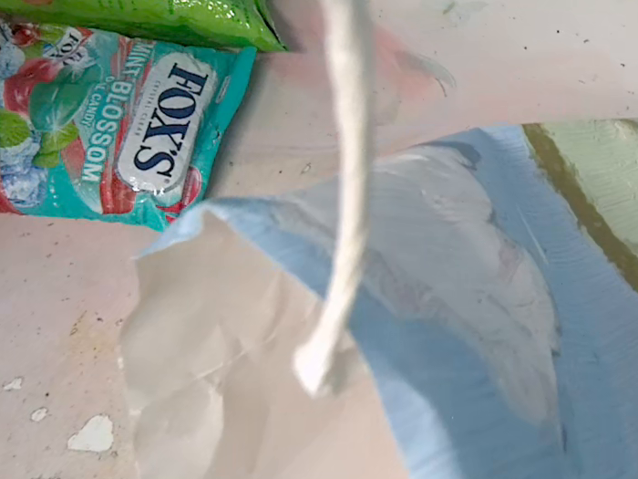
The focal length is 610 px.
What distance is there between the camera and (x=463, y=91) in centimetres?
43.2

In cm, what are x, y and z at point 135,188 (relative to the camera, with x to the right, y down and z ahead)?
(-9.3, -2.7, 40.6)

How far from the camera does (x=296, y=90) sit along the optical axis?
46.2 centimetres

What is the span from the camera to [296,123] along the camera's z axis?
0.449 meters

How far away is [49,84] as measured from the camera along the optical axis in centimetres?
43.6

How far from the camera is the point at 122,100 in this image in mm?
421

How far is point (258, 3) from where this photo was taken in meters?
0.464

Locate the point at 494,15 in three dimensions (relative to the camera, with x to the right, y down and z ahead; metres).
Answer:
(0.131, -0.161, 0.459)

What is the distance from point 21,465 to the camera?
1.246 feet

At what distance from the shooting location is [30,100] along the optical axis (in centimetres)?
43.4

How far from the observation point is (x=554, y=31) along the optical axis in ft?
1.431
